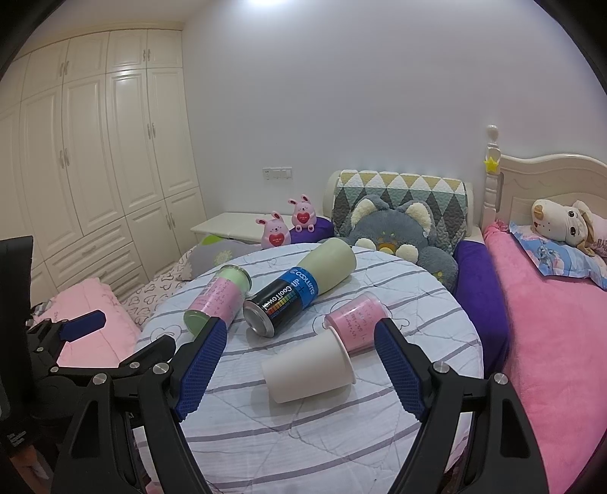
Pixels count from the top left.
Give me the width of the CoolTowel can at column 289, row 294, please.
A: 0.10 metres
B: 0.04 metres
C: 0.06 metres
C
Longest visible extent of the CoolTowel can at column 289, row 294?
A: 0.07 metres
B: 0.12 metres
B
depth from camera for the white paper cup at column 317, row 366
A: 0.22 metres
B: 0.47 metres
A
